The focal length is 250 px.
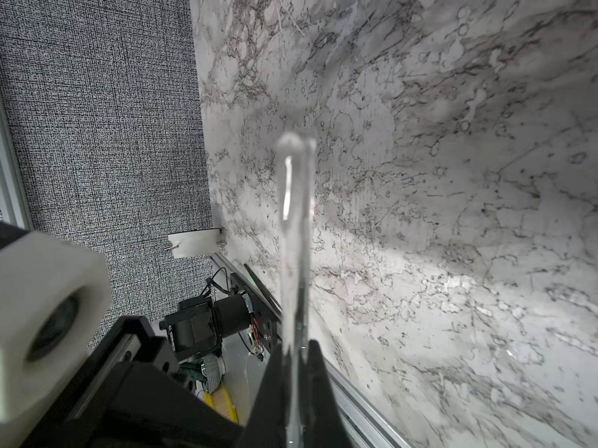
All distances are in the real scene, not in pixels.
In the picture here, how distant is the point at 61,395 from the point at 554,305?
22.3 centimetres

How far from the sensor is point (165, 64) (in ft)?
1.987

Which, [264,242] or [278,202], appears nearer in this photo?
[278,202]

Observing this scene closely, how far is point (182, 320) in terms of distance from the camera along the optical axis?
39.7 cm

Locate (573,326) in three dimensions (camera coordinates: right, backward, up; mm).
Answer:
(125, -121, -43)

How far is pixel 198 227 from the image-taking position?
719 mm

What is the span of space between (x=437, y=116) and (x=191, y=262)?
720 mm

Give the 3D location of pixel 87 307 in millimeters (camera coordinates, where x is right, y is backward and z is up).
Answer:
(-64, -74, -24)

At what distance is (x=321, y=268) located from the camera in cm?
27.8

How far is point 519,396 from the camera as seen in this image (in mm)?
144

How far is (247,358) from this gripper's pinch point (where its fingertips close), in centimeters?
53.3

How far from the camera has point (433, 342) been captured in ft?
0.593

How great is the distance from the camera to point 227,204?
52.9 cm

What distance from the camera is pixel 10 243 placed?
60 mm

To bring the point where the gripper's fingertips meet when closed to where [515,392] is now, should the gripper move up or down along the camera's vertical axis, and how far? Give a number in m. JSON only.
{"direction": "down", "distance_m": 0.039}

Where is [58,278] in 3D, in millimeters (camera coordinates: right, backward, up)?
(-62, -63, -13)

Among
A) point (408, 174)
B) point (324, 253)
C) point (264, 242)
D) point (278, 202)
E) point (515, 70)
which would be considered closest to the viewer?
point (515, 70)

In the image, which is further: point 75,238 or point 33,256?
point 75,238

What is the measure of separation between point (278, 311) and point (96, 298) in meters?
0.331

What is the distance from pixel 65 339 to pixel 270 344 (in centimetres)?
37.9

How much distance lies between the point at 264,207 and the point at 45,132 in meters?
0.533

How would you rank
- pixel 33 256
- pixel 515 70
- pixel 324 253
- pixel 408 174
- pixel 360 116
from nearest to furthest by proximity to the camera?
pixel 33 256 < pixel 515 70 < pixel 408 174 < pixel 360 116 < pixel 324 253

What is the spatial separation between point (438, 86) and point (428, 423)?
221mm

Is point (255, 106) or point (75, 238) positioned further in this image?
point (75, 238)

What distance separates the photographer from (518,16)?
11.7cm

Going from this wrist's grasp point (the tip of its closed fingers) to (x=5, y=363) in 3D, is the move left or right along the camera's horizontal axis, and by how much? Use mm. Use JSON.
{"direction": "left", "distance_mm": 56}

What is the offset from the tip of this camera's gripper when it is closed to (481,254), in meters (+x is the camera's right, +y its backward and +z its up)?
(0.108, -0.051, 0.032)
